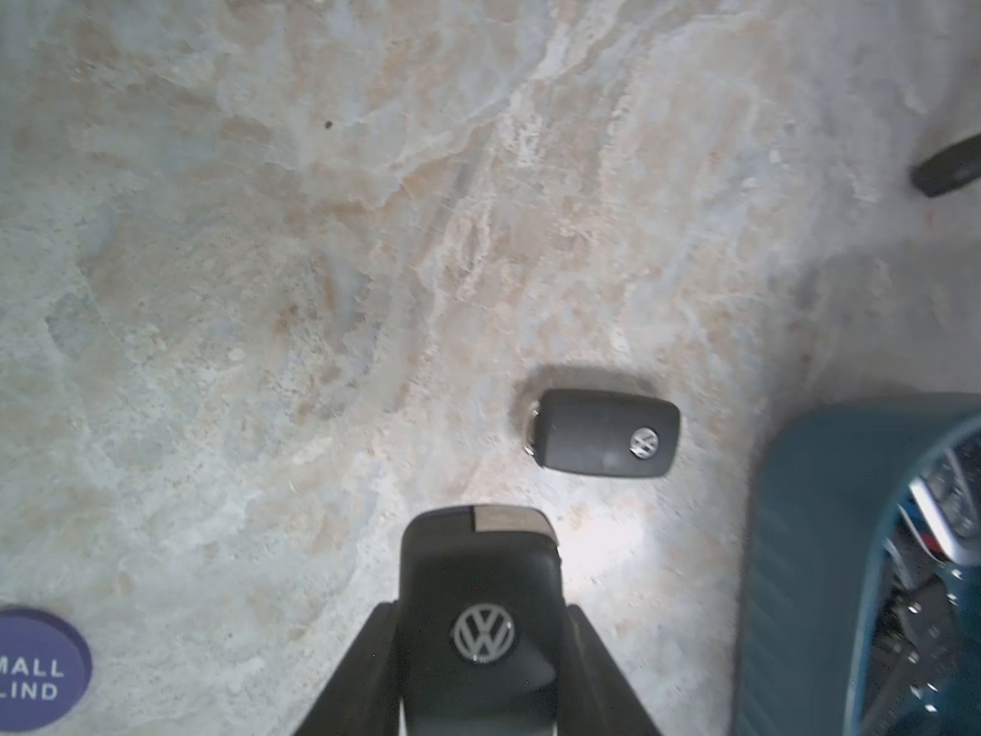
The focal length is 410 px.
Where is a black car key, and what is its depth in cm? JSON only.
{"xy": [591, 433], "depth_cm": 16.9}
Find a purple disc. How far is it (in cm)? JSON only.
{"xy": [15, 665], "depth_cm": 15.5}
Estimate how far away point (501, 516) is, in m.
0.083
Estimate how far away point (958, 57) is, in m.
0.185
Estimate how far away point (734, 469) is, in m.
0.201
